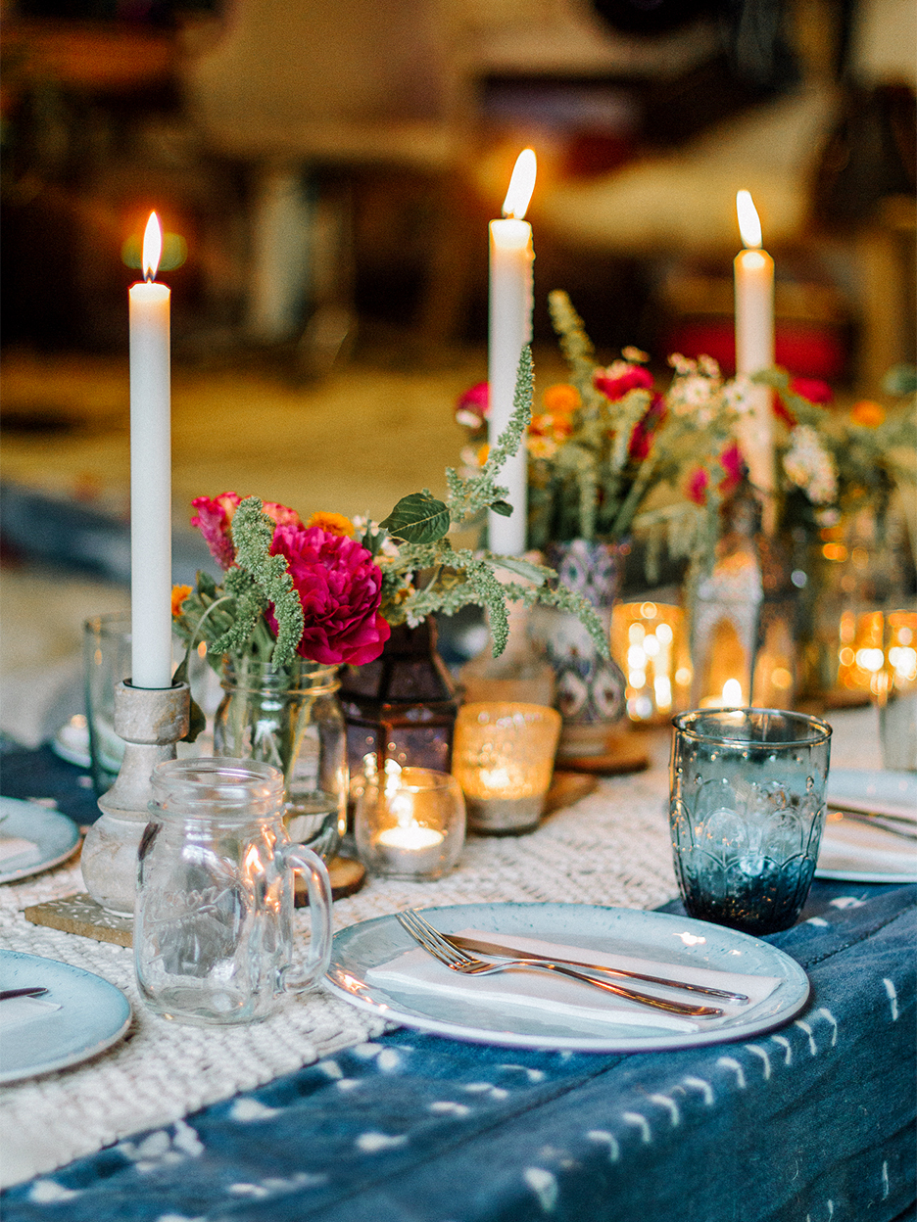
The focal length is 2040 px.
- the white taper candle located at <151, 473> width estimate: 2 centimeters.
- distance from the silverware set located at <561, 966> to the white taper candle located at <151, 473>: 35 centimeters.
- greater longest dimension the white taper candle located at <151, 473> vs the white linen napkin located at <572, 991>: The white taper candle.
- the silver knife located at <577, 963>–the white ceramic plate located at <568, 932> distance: 6 centimeters.
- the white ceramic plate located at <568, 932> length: 25 centimeters.
